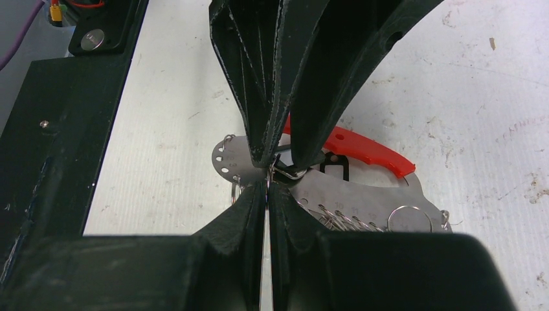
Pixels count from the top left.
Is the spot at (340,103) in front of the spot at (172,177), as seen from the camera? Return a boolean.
True
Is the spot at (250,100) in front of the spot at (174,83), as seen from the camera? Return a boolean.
True
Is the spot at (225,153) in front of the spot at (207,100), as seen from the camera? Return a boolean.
True
